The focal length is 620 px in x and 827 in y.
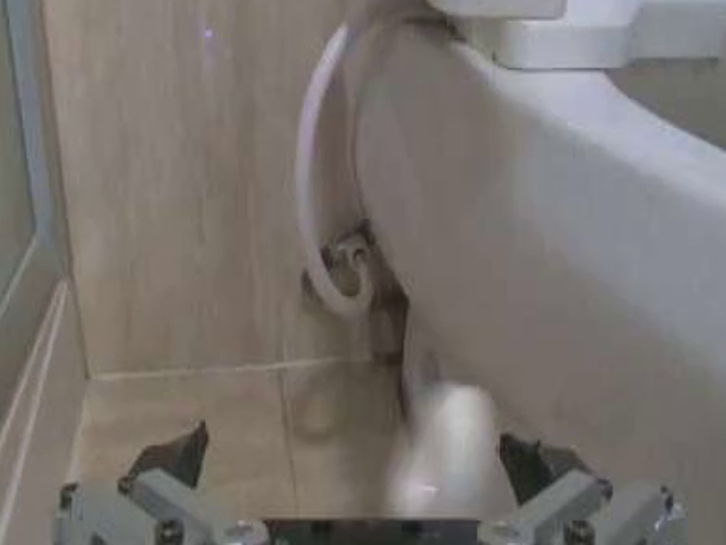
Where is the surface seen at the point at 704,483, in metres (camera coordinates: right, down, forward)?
(0.147, 0.069, 0.273)

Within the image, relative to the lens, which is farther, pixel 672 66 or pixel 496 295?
pixel 672 66

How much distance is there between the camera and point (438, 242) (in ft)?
1.449

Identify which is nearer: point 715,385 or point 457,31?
point 715,385

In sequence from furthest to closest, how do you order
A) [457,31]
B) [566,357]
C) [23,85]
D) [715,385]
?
[23,85] → [457,31] → [566,357] → [715,385]

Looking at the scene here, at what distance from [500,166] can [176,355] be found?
0.507m

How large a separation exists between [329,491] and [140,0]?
43.8cm

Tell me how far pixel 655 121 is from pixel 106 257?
1.927 ft

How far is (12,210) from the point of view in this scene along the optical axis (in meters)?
0.618

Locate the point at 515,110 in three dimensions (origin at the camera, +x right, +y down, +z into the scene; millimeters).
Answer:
(86, -70, 355)

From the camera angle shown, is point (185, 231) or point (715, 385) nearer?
point (715, 385)

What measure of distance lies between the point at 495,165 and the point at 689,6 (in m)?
0.188

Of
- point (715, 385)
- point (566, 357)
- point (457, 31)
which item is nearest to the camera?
point (715, 385)

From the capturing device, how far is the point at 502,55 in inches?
15.18

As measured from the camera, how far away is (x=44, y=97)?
0.633m

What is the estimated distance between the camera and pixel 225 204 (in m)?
0.708

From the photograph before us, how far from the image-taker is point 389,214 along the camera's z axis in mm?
525

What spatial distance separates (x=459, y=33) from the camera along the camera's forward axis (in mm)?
437

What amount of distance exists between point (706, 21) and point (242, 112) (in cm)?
45.4

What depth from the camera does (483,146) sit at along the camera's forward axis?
38.3 centimetres

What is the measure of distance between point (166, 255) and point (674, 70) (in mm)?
535

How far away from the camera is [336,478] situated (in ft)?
2.142

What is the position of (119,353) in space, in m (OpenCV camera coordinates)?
(-0.300, 0.074, 0.728)
